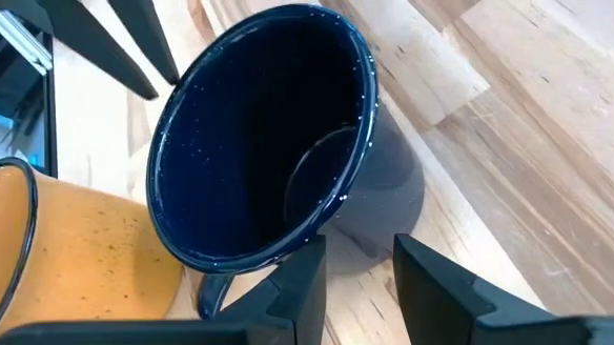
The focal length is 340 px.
| the amber-brown mug at 83,258 vs the black mug at 268,137 nearest fingers | the black mug |
